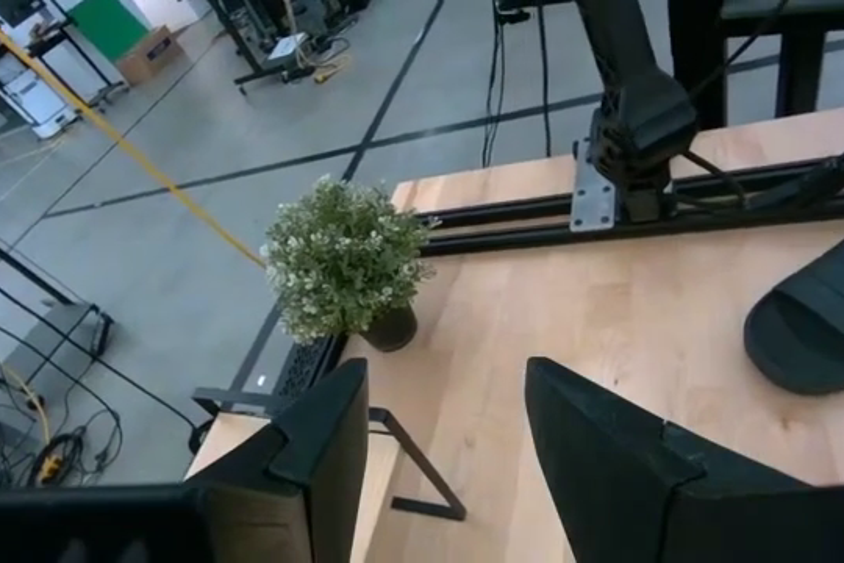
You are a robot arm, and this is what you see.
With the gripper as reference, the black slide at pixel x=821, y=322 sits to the right.
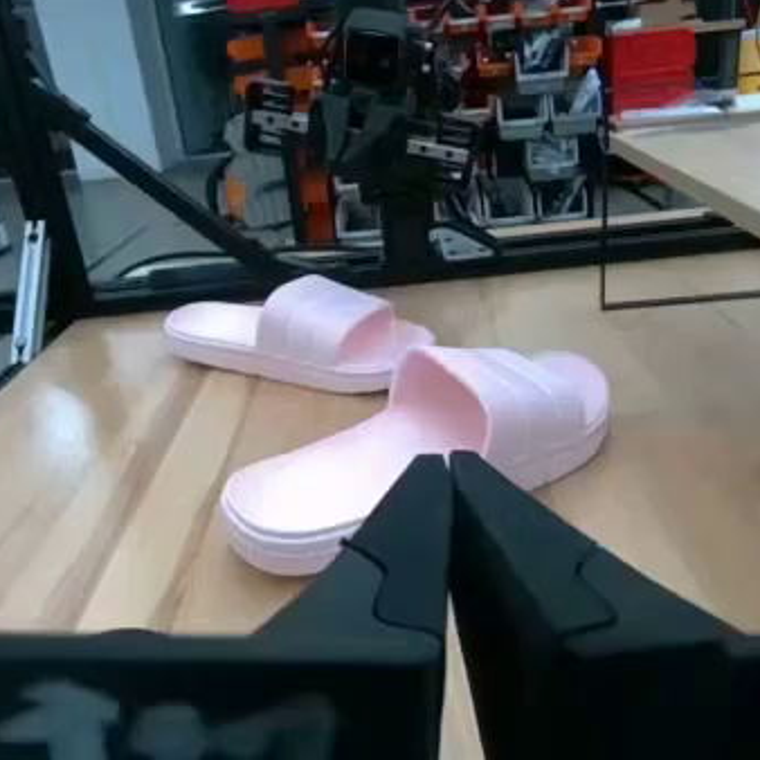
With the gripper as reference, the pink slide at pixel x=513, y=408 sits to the right.
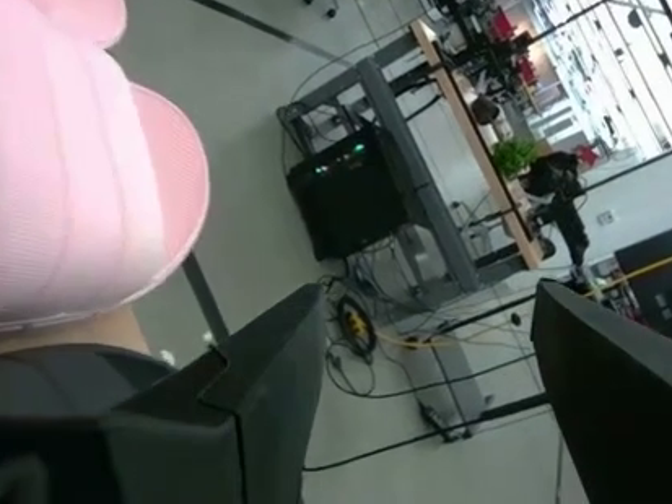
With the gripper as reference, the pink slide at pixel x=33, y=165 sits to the left.
